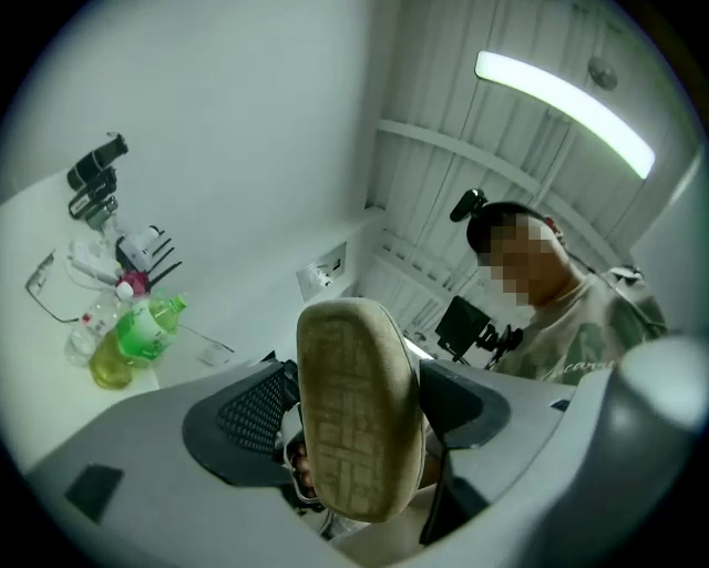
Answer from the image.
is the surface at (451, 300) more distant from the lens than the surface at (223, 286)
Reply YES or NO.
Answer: YES
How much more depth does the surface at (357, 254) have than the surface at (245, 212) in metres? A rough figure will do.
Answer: That's about 1.1 meters.
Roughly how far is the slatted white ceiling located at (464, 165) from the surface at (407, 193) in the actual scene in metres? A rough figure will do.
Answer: Looks like 0.6 meters.
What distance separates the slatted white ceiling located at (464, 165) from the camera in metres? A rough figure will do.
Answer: It's roughly 1.1 meters from the lens.
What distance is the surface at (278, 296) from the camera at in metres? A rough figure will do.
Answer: Roughly 1.3 meters.
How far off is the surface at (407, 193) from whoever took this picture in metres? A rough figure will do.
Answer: It's about 1.6 meters away.
